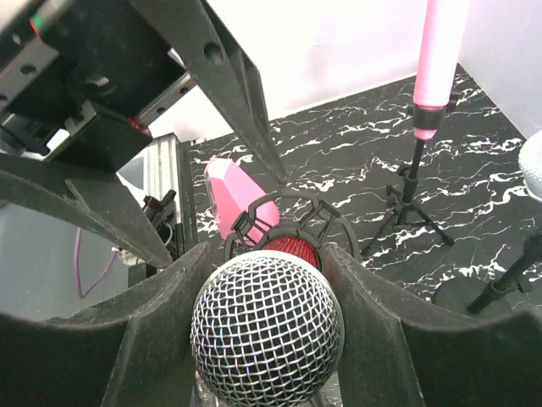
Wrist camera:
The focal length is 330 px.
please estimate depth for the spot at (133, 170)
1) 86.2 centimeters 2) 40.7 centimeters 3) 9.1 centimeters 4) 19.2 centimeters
1)
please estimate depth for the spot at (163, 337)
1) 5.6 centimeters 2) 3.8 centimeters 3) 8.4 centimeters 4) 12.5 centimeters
3)
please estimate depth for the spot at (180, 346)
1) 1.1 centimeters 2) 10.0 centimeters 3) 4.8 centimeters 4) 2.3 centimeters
2)
